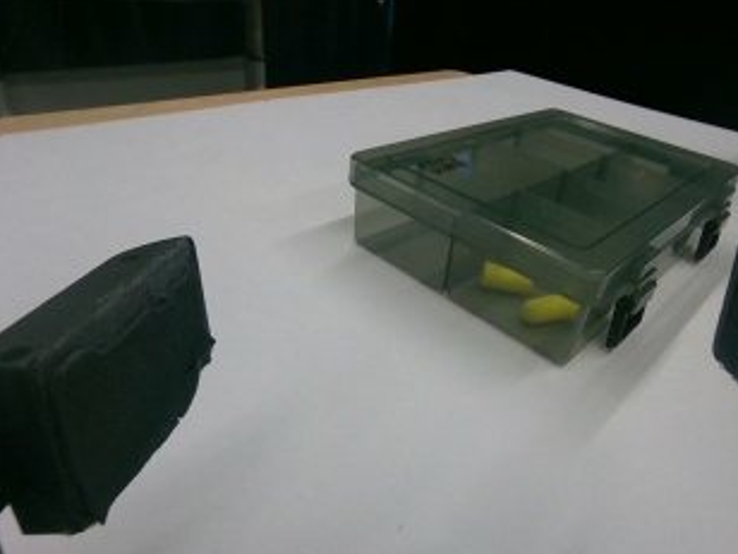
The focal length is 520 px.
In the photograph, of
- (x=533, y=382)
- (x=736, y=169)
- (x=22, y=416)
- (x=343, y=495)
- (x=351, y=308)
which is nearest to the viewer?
(x=22, y=416)

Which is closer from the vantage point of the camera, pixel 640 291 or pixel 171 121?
pixel 640 291

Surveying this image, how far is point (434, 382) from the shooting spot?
19.2 centimetres

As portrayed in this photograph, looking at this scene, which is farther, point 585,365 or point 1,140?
point 1,140

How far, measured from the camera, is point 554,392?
19.1cm

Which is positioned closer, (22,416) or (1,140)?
(22,416)

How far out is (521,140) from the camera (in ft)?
1.093

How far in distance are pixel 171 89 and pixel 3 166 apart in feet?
5.332

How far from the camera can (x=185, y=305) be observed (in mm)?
86

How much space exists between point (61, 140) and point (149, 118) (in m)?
0.068

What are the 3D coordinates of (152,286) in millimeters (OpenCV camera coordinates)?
(-31, 1, 78)

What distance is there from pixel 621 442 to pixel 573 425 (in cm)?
1.7

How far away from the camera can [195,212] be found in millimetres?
292

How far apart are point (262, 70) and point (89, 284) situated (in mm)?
2007

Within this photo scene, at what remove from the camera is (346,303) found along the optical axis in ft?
0.758

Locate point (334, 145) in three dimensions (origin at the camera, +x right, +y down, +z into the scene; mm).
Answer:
(-25, -99, 397)

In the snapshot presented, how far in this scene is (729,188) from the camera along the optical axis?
27.9 cm

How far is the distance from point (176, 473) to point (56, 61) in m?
2.010

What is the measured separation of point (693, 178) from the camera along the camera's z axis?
10.67 inches

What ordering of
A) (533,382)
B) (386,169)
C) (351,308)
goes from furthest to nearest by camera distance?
(386,169) > (351,308) > (533,382)

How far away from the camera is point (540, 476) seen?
15.9 cm

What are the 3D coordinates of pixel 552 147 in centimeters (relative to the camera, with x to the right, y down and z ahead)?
(11.7, -8.3, 32.0)
